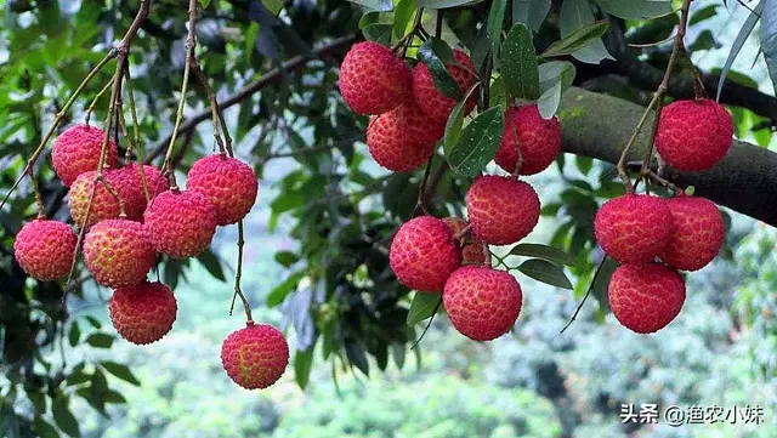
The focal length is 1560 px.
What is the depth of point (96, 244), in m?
0.672
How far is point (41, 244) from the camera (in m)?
0.707
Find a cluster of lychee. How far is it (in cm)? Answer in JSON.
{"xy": [486, 198], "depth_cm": 67.9}
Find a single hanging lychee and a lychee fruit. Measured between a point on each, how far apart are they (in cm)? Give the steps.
Single hanging lychee: pixel (45, 249), depth ≈ 70.6 cm
Lychee fruit: pixel (693, 134), depth ≈ 70.1 cm
Difference across the image ≈ 29.7 cm
Depth difference = 70.6 − 70.1 = 0.5 cm
Distance = √(difference across the image² + depth difference²) = √(29.7² + 0.5²) = 29.7 cm
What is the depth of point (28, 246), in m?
0.710
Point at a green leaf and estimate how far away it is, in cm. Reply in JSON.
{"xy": [520, 63], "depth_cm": 66.3}
